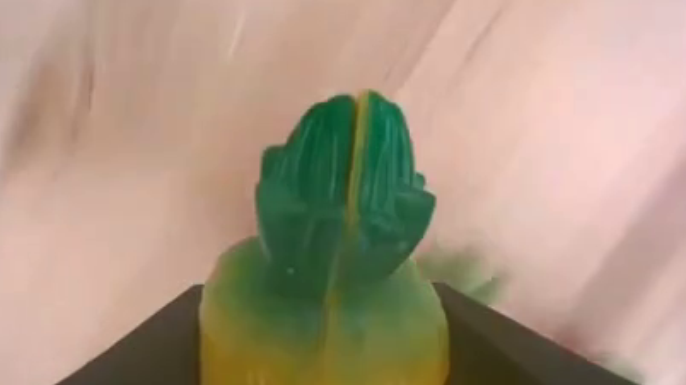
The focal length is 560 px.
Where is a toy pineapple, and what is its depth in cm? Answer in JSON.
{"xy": [325, 324], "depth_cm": 7.8}
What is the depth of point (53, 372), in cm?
18.5
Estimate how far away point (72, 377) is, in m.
0.07
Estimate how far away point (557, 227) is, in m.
0.20
